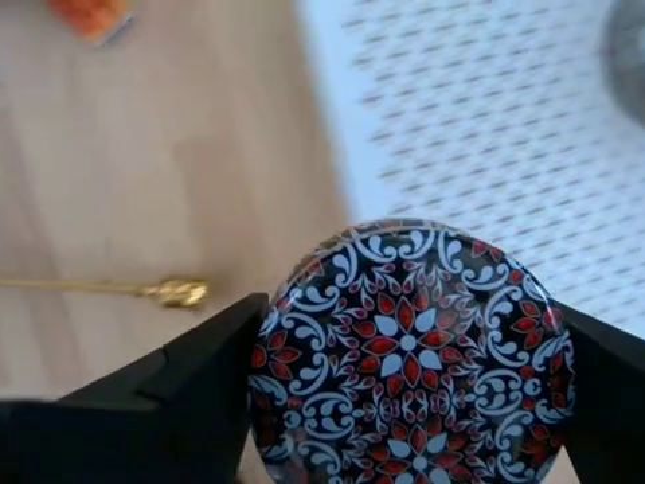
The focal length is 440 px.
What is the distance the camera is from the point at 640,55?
171 millimetres

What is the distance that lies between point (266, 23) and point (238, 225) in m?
0.150

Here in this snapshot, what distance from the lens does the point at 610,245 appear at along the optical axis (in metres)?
0.195

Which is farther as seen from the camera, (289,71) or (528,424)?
(289,71)

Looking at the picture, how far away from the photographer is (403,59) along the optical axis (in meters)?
0.181

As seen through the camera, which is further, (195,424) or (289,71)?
(289,71)

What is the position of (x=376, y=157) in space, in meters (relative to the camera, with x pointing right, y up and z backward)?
(0.023, 0.035, -0.181)

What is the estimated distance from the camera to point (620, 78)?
183mm

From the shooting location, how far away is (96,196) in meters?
0.316

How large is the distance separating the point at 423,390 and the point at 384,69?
0.142m

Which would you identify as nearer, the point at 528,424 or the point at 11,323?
the point at 528,424

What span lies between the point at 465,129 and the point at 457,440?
5.52 inches

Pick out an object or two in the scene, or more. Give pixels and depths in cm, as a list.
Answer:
- thin gold stem [67,285]: 31.7 cm
- round patterned tin lid [411,351]: 8.0 cm

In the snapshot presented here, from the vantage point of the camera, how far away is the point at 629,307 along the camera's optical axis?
0.646 ft

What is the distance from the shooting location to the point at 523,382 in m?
0.079

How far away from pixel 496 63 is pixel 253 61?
0.195 meters

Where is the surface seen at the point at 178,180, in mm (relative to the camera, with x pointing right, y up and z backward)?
(-102, 44, -321)

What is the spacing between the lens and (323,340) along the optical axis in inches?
3.18
